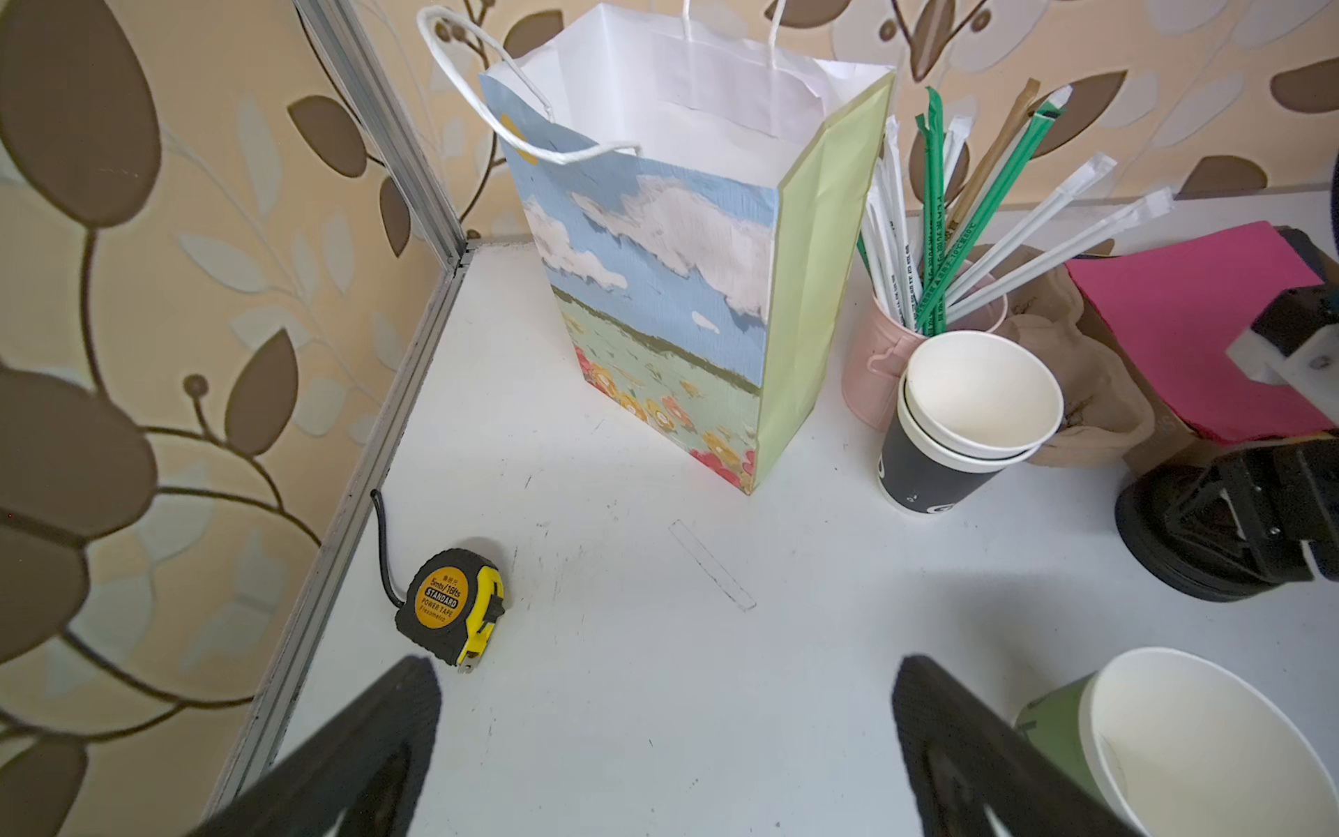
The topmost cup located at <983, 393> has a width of 91 mm.
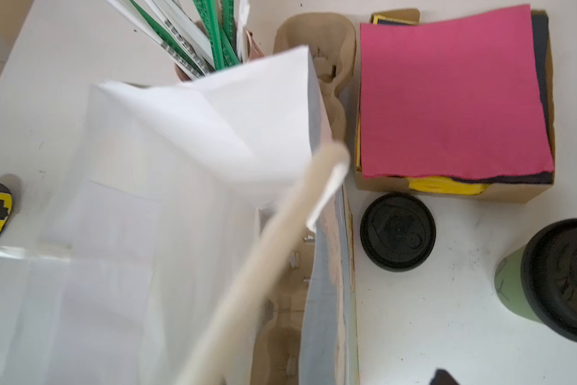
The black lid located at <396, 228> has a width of 85 mm.
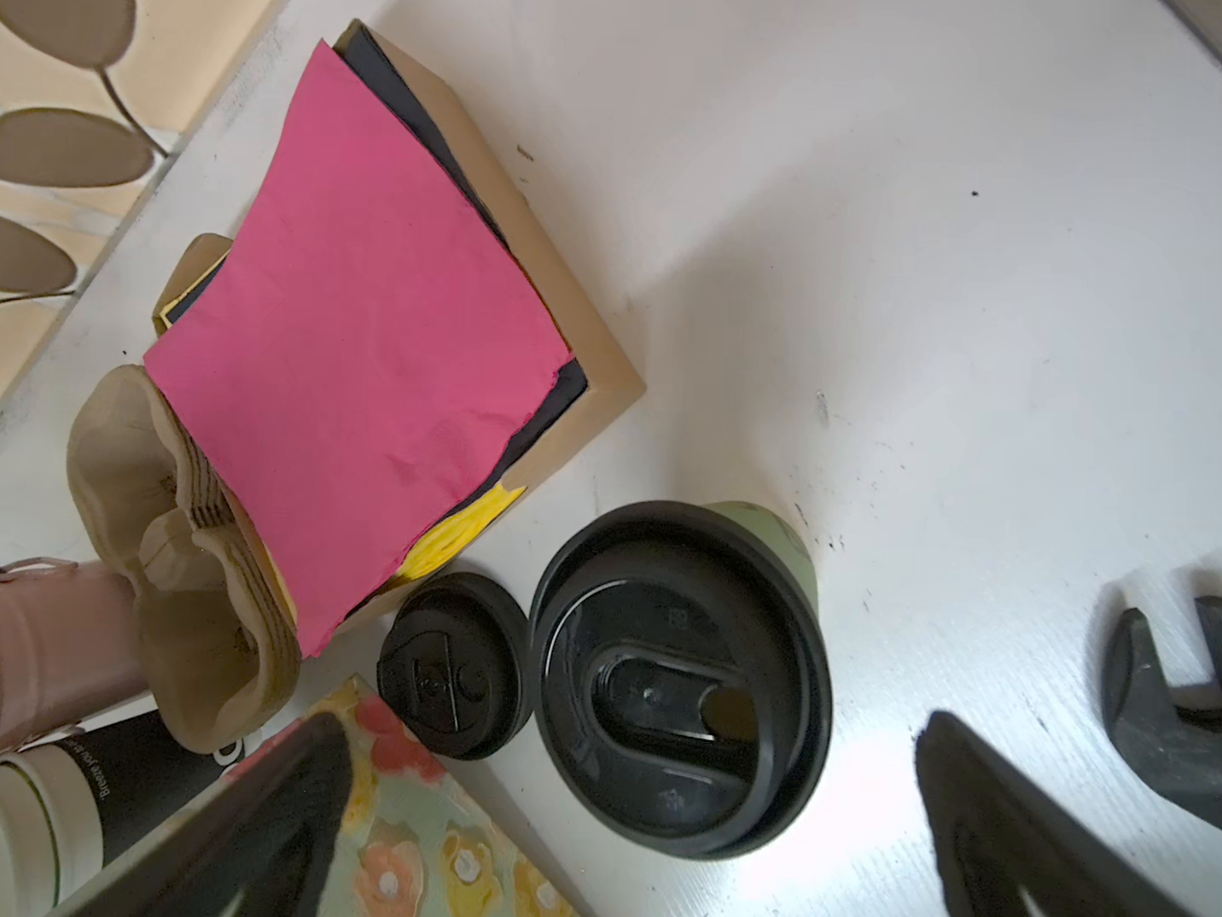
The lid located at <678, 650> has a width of 78 mm.
